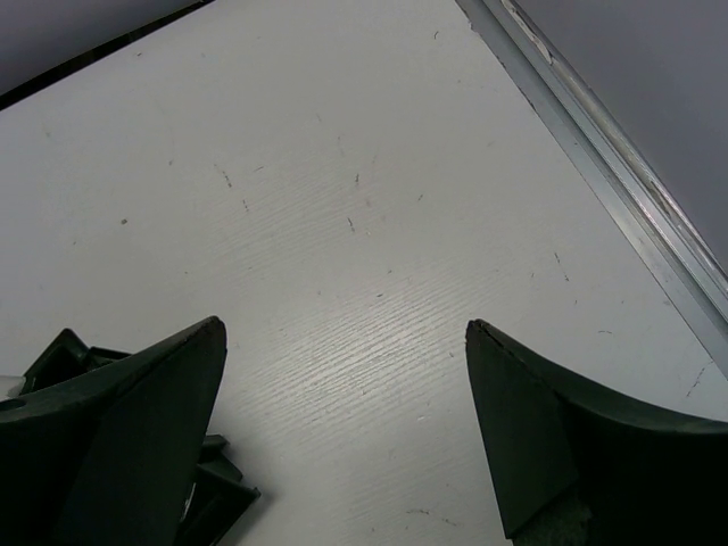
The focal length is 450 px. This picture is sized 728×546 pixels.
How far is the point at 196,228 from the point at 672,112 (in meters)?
0.41

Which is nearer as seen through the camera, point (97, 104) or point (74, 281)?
point (74, 281)

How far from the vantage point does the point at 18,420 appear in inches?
2.48

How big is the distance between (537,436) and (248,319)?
320 mm

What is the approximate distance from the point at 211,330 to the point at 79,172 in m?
0.43

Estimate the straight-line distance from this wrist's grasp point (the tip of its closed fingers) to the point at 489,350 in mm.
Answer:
49

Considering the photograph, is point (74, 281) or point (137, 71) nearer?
point (74, 281)

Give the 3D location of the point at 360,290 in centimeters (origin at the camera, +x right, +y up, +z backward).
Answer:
(-0.4, -0.9, -36.9)

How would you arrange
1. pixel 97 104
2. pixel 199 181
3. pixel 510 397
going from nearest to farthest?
pixel 510 397 → pixel 199 181 → pixel 97 104

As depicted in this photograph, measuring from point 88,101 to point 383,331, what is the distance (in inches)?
16.64

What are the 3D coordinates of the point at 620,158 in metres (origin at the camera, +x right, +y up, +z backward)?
(0.224, 0.106, -0.385)

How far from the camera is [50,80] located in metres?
0.54

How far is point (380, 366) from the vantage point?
1.142 feet

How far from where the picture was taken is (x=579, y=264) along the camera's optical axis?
34.2 cm

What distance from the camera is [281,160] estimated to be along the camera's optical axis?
1.380ft

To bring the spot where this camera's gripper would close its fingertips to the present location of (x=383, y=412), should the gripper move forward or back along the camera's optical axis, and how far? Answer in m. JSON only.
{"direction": "forward", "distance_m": 0.189}

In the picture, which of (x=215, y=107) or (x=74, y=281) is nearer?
(x=74, y=281)

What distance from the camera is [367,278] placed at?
37.1 centimetres

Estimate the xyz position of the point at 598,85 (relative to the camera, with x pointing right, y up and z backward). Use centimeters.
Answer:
(21.6, 17.9, -40.6)

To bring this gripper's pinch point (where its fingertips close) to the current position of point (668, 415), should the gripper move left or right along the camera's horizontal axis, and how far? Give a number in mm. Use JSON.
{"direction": "right", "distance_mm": 57}

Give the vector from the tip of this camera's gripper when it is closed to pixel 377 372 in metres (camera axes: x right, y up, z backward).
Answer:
(0.016, -0.056, -0.198)

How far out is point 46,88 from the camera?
507mm

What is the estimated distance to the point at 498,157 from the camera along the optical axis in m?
0.38

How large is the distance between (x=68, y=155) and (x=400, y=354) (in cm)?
41.4

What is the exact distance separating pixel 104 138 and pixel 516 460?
51.9 cm

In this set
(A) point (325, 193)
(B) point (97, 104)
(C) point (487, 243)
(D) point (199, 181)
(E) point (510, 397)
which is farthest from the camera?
(B) point (97, 104)

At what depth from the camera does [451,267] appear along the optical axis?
0.36 metres
